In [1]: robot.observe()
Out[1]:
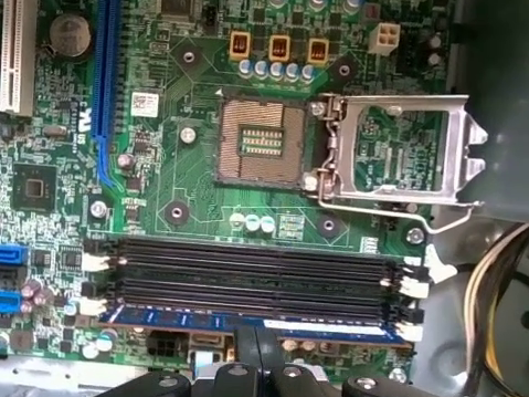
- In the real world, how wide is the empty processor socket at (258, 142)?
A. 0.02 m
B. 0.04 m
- B.
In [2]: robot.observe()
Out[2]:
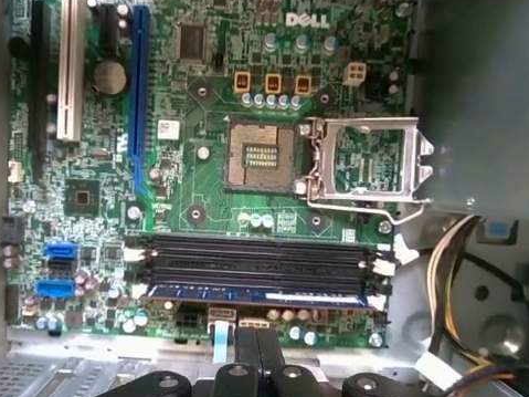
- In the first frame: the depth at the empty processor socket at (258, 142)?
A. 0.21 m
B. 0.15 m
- A.
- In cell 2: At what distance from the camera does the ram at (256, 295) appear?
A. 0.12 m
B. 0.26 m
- B.
